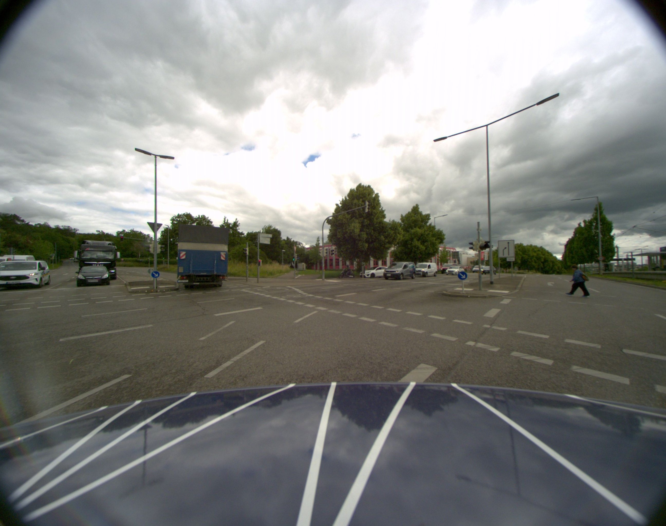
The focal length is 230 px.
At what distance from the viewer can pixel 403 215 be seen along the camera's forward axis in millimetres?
43950

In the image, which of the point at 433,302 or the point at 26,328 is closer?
the point at 26,328

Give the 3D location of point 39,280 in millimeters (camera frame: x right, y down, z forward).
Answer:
(-19823, 1023, 15719)

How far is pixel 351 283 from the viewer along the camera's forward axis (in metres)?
19.4

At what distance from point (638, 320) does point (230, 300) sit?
14317 millimetres

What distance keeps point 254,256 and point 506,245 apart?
32070 millimetres

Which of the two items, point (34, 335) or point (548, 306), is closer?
point (34, 335)

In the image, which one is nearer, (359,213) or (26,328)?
(26,328)

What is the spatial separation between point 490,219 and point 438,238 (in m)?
27.3

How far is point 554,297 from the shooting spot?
38.0 feet

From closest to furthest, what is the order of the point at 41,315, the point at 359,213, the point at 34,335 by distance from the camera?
1. the point at 34,335
2. the point at 41,315
3. the point at 359,213

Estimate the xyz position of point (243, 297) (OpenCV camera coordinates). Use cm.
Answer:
(-446, 158, 1150)

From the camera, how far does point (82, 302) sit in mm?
10430

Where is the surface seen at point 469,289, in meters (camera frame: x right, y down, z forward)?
(8.55, 1.51, 14.86)

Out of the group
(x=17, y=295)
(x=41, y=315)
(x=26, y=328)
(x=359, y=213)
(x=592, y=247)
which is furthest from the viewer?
(x=592, y=247)

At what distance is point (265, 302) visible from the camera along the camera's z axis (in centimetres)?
1012

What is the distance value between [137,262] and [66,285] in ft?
221

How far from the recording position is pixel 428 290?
14.9 meters

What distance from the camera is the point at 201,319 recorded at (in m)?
7.22

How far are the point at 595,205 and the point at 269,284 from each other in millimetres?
47904

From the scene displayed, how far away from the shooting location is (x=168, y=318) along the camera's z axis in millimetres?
7335

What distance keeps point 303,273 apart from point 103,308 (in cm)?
2576

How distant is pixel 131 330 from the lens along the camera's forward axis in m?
6.05
